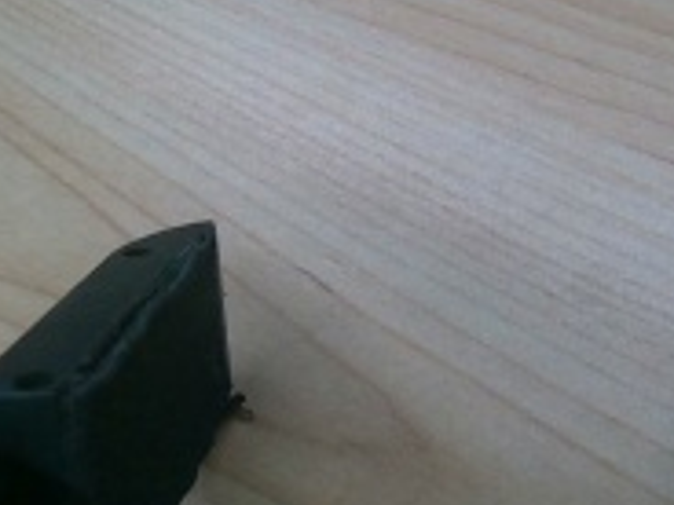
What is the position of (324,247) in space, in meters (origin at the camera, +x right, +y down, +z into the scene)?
(-0.001, -0.001, 0.114)

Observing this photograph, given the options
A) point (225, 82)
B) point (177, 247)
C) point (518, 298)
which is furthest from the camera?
point (225, 82)

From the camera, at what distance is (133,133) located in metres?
0.127

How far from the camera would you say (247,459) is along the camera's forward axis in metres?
0.102

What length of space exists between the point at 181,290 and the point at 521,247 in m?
0.051

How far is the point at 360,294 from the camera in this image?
110mm

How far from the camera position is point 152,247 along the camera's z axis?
0.281 ft

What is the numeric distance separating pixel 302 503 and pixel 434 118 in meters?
0.059

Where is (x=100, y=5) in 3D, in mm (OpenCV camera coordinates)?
(-40, -42, 141)

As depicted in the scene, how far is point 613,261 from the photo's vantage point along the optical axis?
0.353ft

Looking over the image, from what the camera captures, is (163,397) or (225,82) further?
(225,82)

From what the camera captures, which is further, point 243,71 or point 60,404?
point 243,71

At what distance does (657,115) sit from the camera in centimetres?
11.8

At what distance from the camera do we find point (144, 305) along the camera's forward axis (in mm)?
75

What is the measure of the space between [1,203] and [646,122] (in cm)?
9.7

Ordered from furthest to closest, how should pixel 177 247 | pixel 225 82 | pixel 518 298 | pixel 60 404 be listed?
1. pixel 225 82
2. pixel 518 298
3. pixel 177 247
4. pixel 60 404

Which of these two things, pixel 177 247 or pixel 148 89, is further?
pixel 148 89

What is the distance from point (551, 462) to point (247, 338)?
43 millimetres

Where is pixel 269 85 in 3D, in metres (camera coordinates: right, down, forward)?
(-0.010, -0.027, 0.129)

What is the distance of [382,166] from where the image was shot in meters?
0.119

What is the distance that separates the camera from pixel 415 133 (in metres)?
0.121

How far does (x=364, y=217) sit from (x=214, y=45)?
1.65 inches
